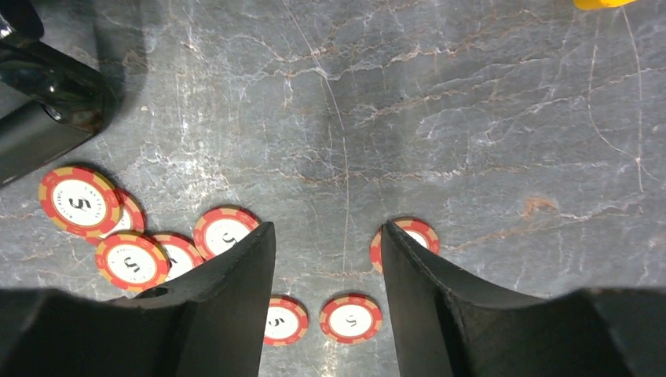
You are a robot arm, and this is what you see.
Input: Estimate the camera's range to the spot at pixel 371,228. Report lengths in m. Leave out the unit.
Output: 0.19
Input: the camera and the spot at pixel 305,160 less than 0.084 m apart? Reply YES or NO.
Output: NO
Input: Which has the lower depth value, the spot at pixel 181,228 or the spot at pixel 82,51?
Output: spot at pixel 82,51
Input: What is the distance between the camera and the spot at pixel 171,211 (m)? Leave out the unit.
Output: 0.18
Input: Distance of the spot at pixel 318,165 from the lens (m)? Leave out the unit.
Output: 0.17
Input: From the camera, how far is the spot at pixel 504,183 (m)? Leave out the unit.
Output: 0.18
